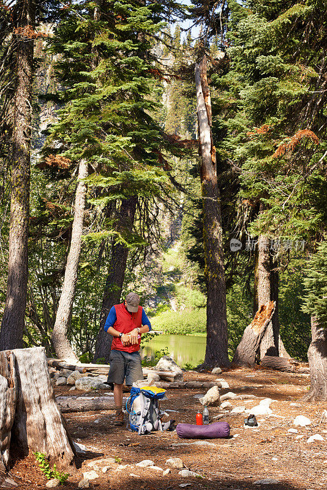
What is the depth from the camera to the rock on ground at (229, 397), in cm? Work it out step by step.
Edge pixels: (219, 397), (236, 394)
True span across the view ≈ 28.6 cm
Span in the image = √((236 - 219)² + (397 - 394)²) = 17 px
Focal length ≈ 420 px
Distance = focal length · true span / span in the image = 420 · 28.6 / 17 = 706.6 cm
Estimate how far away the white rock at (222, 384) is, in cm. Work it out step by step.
Edge pixels: (215, 379), (229, 387)
True span across the view ≈ 32.5 cm
Span in the image = √((229 - 215)² + (387 - 379)²) = 16 px
Distance = focal length · true span / span in the image = 420 · 32.5 / 16 = 853.1 cm
